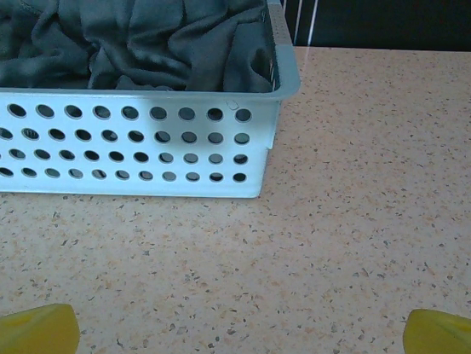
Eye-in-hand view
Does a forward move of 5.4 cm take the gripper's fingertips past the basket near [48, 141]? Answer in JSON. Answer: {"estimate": false}
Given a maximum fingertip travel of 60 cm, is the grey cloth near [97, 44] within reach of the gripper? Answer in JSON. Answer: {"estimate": true}
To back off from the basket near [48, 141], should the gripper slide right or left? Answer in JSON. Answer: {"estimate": "right"}
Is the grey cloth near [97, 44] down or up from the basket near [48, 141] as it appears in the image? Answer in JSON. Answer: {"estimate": "up"}
